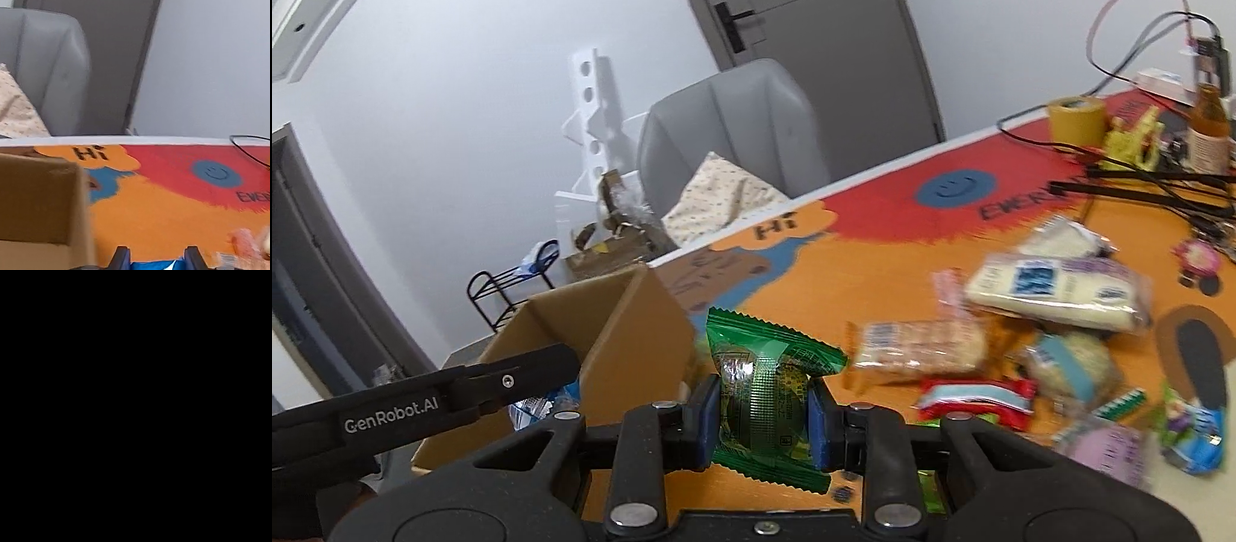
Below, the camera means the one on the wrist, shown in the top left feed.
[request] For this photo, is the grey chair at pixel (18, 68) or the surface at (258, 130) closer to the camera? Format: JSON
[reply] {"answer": "grey chair at pixel (18, 68)"}
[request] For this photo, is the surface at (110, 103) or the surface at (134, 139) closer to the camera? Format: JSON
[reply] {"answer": "surface at (134, 139)"}
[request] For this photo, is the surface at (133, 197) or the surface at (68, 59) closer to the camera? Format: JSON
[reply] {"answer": "surface at (133, 197)"}
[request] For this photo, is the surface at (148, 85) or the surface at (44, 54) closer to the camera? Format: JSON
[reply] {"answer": "surface at (44, 54)"}
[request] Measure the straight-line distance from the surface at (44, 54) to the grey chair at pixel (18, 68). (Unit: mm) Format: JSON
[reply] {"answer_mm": 98}
